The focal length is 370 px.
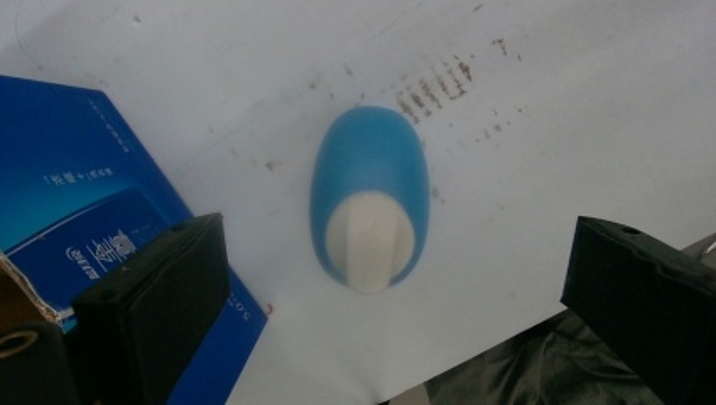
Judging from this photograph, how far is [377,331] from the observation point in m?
0.35

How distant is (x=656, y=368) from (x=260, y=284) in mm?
312

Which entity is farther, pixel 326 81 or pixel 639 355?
pixel 326 81

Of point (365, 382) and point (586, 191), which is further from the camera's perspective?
point (365, 382)

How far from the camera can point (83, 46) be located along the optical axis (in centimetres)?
29.6

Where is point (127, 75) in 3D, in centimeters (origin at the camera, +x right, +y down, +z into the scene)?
(-19.1, -10.6, 30.1)

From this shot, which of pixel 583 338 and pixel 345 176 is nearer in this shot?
pixel 345 176

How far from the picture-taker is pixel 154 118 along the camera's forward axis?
12.14 inches

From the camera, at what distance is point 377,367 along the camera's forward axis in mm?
360

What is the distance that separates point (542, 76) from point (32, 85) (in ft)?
1.21

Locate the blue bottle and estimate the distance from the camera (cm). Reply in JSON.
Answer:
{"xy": [368, 198], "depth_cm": 13.7}

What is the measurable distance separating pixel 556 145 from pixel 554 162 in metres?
0.01

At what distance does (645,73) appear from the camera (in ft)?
0.97

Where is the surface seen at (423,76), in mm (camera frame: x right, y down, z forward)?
(53, -103, 298)

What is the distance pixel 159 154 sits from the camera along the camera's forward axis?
0.32 m

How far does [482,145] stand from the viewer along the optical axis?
0.31m

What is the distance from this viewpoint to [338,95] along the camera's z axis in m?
0.30

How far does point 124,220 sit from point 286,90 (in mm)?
154
